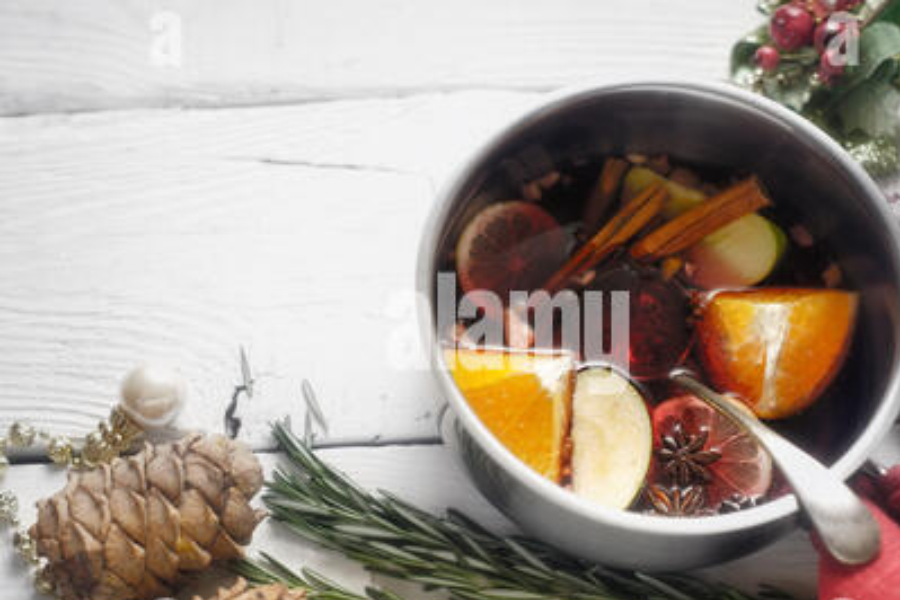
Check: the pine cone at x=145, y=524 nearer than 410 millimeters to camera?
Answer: No.
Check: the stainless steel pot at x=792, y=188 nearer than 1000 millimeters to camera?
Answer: Yes.
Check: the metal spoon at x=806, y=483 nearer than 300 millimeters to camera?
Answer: No.
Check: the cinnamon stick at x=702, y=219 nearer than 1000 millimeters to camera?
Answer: Yes.
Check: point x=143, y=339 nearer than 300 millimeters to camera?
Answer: No.
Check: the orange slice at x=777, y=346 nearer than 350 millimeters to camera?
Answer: No.
